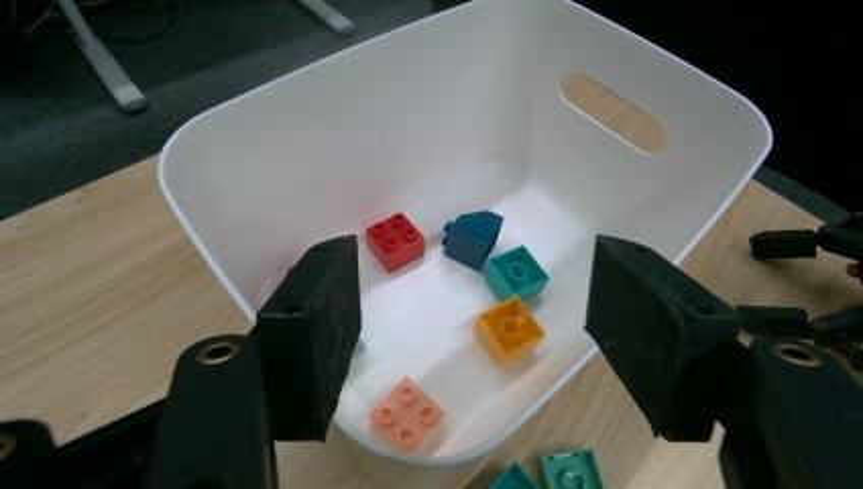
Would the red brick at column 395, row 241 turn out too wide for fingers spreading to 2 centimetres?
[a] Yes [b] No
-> a
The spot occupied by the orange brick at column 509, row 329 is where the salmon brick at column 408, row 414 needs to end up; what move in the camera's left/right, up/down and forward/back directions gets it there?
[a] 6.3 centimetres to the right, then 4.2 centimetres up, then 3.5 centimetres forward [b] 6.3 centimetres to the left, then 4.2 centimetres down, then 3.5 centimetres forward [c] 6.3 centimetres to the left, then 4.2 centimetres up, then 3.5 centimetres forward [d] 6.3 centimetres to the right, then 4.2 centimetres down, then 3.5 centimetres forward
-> a
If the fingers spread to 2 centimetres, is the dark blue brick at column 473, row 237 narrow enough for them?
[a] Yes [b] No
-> b
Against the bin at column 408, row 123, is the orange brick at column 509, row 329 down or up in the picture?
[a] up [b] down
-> b
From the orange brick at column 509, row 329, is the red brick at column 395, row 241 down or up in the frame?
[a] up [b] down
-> a
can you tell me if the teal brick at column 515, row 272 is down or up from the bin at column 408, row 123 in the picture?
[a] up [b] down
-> b
